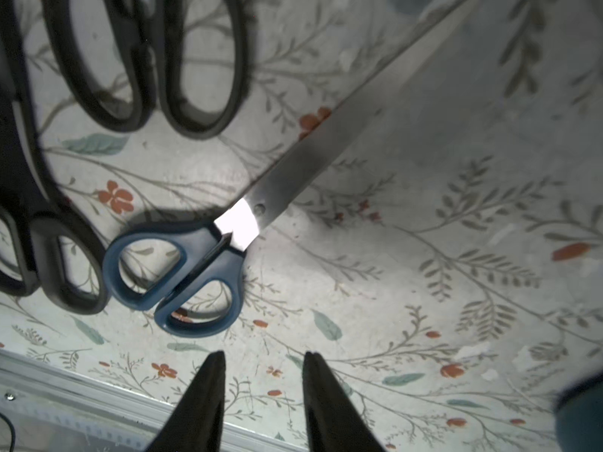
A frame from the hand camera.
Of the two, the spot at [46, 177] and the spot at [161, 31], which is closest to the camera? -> spot at [161, 31]
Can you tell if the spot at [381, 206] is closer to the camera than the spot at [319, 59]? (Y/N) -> N.
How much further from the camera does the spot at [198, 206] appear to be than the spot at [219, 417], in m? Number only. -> 0.037
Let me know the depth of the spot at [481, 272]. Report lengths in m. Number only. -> 0.119
